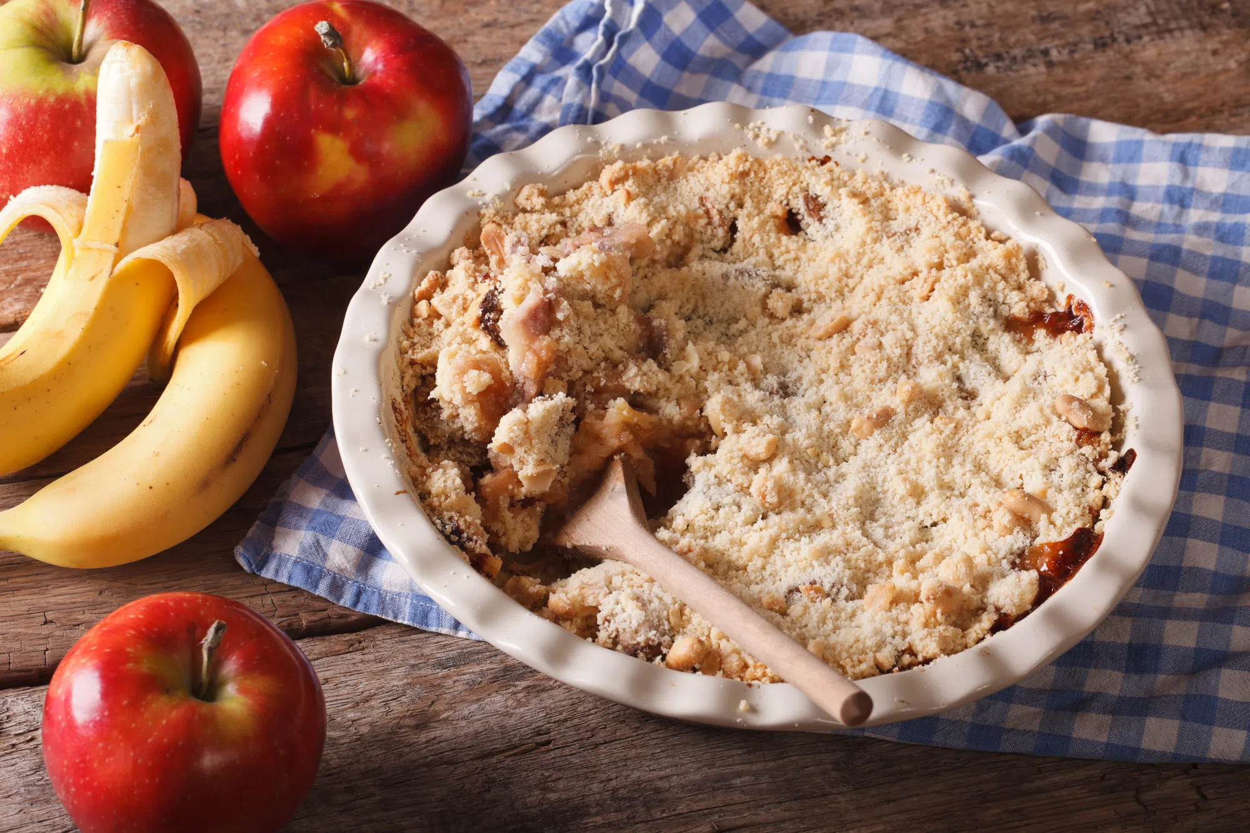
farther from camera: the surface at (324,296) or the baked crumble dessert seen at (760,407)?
the surface at (324,296)
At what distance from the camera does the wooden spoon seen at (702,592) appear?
around 45.2 centimetres
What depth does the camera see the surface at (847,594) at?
around 46.8 centimetres
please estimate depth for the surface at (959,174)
around 54.4 centimetres
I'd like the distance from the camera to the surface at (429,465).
around 48.8 centimetres
